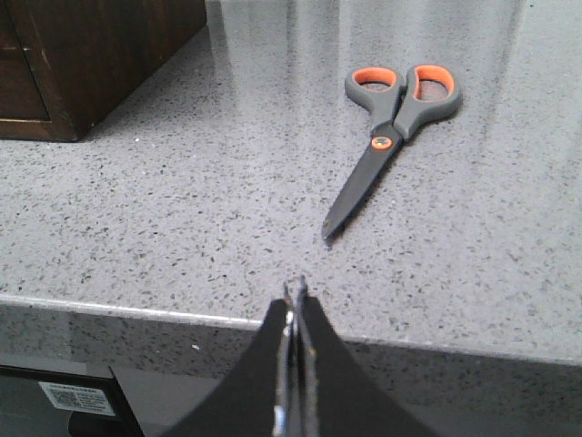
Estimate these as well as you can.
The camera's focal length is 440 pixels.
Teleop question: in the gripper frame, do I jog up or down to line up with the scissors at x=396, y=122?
You'd move up.
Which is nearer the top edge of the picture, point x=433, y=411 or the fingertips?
The fingertips are nearer the top of the picture than point x=433, y=411.
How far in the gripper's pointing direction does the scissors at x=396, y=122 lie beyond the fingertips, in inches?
About 6.7 in along the axis.
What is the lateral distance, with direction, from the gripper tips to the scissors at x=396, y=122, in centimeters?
Approximately 6.3 cm right.
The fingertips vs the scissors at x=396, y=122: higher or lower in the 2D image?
In the 2D image, the fingertips appear lower than the scissors at x=396, y=122.
